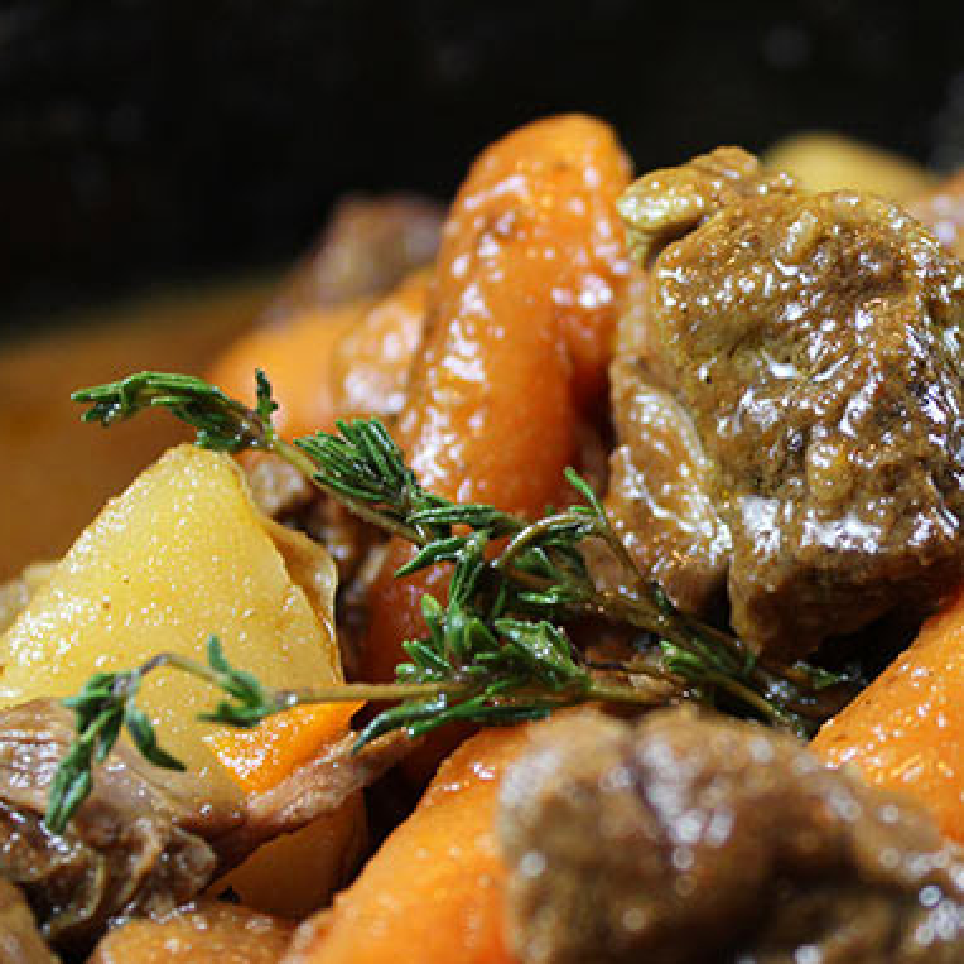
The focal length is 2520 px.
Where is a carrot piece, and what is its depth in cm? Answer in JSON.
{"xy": [513, 341], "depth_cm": 20.8}
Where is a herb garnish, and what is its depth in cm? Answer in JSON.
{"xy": [463, 629], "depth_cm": 17.4}
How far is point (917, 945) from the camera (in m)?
0.149
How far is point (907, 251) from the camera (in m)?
0.181
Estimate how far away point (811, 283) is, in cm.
18.0
